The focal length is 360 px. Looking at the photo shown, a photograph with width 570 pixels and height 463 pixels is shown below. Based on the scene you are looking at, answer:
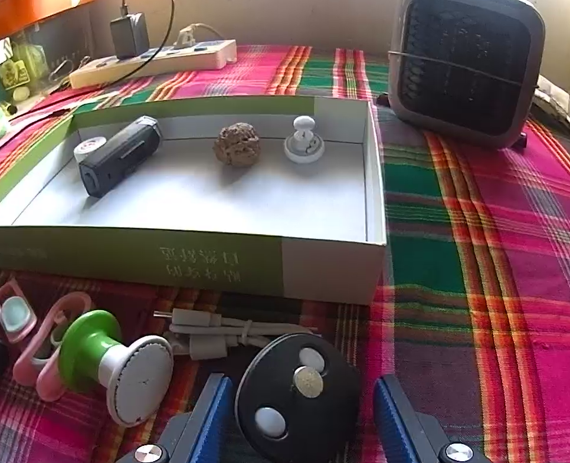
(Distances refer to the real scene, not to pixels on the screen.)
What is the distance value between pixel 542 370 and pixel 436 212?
106mm

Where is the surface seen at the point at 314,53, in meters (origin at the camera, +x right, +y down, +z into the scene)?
(0.039, -0.257, 0.478)

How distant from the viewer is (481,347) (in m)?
0.13

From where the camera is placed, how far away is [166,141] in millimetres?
266

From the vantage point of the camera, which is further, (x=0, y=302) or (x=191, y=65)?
(x=191, y=65)

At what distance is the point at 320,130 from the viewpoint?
0.25 meters

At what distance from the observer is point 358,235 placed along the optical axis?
0.584 ft

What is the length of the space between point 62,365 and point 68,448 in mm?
35

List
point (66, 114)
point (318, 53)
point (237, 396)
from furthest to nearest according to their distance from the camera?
point (318, 53)
point (66, 114)
point (237, 396)

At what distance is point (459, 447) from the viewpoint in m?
0.07

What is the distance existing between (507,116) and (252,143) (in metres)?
0.19

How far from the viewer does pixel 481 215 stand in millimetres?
194

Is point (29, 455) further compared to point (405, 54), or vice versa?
point (405, 54)

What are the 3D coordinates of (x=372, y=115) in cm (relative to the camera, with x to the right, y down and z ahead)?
(5.2, -7.2, 21.0)

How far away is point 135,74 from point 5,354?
42.9cm

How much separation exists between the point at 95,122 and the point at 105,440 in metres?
0.25

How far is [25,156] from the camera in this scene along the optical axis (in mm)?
212

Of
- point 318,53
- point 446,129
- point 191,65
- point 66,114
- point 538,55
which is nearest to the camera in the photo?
point 538,55

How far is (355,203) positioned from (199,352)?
0.12 m

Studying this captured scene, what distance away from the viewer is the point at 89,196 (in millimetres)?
220

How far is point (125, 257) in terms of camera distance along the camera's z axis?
0.15 m

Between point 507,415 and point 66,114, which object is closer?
point 507,415

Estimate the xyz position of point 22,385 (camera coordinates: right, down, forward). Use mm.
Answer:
(-114, 59, 115)
